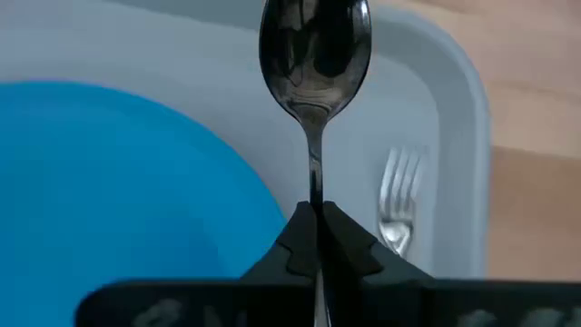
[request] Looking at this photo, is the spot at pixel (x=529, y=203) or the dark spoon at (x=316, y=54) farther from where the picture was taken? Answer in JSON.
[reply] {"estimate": "spot at pixel (x=529, y=203)"}
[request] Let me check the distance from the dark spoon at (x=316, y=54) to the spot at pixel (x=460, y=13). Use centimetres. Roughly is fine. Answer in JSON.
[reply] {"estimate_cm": 19}
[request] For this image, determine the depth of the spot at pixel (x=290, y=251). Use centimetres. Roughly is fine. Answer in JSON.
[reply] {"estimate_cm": 7}
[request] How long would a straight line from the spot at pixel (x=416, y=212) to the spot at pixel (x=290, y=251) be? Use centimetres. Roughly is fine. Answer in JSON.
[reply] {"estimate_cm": 17}
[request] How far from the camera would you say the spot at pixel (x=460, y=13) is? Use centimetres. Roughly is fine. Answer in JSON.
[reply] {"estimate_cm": 22}
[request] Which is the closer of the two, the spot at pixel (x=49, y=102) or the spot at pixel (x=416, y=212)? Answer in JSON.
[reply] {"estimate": "spot at pixel (x=49, y=102)"}
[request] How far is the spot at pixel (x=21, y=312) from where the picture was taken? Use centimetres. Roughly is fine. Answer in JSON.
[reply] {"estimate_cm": 15}
